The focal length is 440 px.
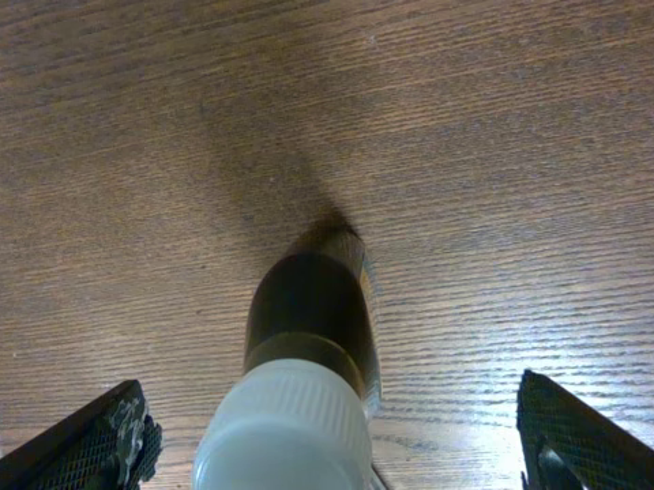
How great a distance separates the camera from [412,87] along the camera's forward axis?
159 mm

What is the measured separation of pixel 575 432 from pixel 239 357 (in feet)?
0.471

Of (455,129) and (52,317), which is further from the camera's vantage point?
(52,317)

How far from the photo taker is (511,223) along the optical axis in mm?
166

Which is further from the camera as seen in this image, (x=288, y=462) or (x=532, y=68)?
(x=532, y=68)

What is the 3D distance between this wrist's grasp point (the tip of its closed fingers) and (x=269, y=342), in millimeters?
17

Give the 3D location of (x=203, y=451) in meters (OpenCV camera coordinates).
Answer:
(-0.020, 0.034, 0.073)

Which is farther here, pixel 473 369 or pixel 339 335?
pixel 473 369

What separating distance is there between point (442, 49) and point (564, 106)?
0.047 meters

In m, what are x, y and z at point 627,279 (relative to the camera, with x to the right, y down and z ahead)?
(0.112, 0.013, 0.166)

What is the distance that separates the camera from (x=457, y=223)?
0.551 ft

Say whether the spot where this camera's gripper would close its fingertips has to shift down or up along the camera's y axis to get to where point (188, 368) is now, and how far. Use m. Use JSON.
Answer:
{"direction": "down", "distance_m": 0.020}

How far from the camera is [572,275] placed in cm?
16.8

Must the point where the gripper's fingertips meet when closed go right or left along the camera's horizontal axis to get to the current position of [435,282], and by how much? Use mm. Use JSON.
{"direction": "right", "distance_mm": 45}

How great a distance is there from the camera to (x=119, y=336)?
193 mm

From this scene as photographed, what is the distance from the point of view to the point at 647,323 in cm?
16.9

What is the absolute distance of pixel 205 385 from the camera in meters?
0.194

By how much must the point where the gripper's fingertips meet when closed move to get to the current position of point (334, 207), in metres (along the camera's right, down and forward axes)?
(0.006, -0.049, 0.076)

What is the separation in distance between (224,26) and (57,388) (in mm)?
177

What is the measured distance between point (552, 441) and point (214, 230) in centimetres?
13.9

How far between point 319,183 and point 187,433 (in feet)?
0.426

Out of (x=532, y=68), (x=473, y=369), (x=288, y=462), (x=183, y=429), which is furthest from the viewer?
(x=183, y=429)

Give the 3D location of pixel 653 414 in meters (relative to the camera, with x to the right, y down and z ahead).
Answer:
(0.128, 0.067, 0.176)

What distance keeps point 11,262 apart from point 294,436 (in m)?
0.184

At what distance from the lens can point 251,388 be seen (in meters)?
0.078

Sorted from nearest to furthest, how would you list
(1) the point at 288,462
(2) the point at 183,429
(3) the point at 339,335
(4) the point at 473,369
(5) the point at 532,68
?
1. (1) the point at 288,462
2. (3) the point at 339,335
3. (5) the point at 532,68
4. (4) the point at 473,369
5. (2) the point at 183,429

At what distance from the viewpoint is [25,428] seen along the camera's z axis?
20.9 centimetres
